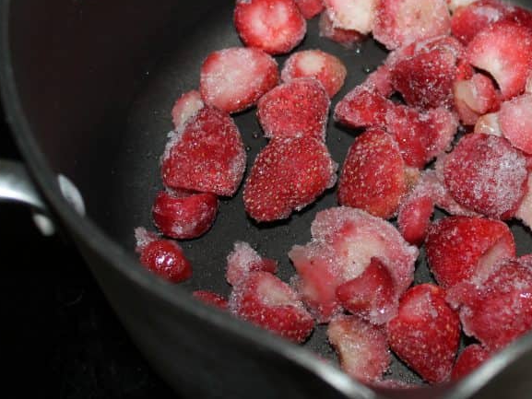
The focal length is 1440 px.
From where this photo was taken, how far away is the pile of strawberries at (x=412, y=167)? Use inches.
19.2 inches

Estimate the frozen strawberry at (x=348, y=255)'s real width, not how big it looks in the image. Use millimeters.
37 millimeters

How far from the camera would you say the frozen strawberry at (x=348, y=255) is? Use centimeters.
45.7 centimeters

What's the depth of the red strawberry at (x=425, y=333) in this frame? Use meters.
0.441 meters

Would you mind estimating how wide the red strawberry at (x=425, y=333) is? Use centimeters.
2.2 centimeters

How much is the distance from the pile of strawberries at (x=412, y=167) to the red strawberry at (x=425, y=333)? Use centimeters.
6.8 centimeters

